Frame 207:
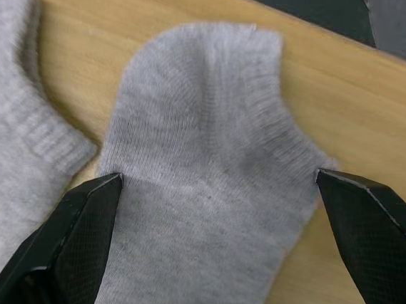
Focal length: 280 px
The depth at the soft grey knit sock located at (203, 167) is 10.1 centimeters.
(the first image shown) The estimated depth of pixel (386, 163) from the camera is 11.3 centimeters.
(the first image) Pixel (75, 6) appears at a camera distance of 10.2 centimeters.
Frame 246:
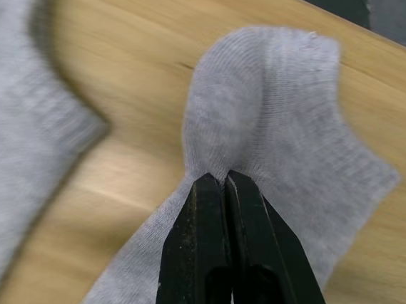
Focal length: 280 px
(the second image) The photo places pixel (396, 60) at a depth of 11.8 centimeters.
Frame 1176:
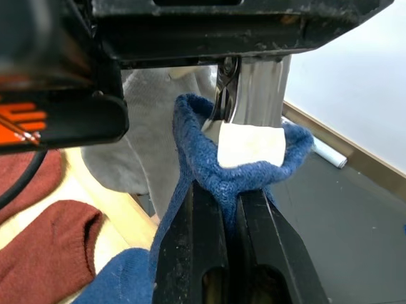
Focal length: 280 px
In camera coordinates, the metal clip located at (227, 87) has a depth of 7.8 centimeters.
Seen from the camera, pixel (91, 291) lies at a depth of 25.0 centimeters.
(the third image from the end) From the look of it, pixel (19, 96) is 9.2 centimeters from the camera.
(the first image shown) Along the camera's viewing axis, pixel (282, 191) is 10.2 centimeters out.
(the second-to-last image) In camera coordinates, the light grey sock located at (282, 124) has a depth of 10.2 centimeters.
